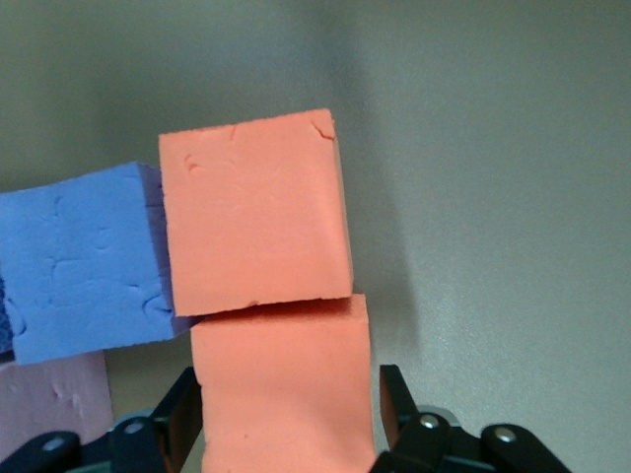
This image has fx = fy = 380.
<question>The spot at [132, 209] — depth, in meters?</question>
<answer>0.128</answer>
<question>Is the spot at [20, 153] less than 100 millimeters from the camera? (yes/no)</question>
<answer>no</answer>
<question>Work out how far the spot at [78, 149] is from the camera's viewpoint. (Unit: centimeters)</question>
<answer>19.4</answer>
